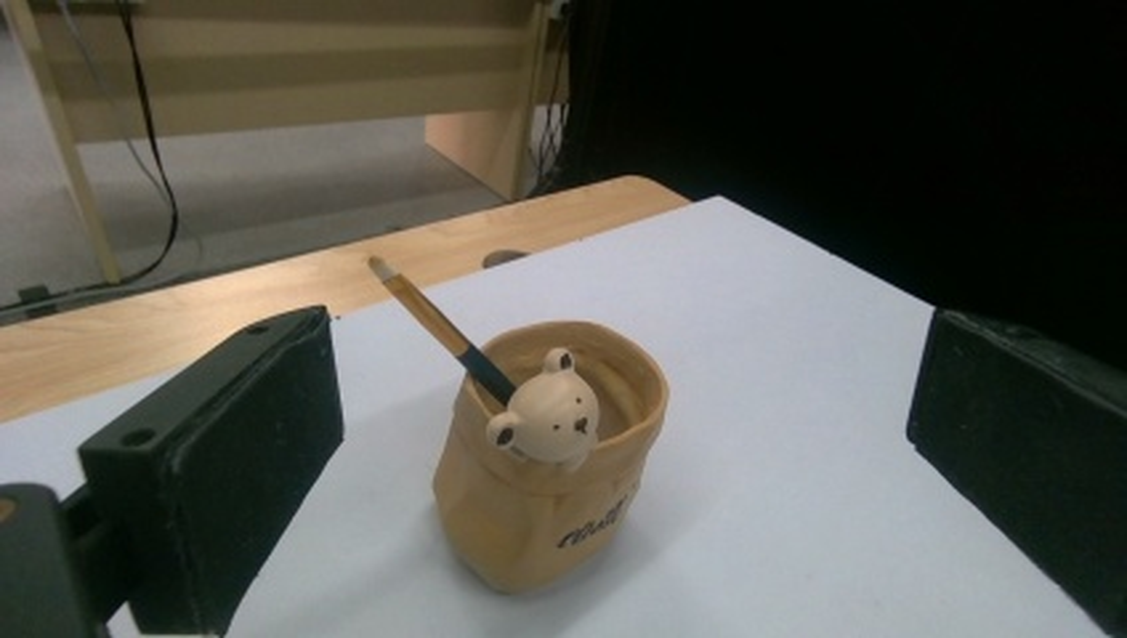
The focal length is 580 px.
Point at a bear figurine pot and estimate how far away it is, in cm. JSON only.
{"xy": [532, 501], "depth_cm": 19.1}
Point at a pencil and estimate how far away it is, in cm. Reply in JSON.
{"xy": [445, 330], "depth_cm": 18.7}
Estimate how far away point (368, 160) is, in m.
2.145
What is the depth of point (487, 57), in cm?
170.3
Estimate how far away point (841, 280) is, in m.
0.476
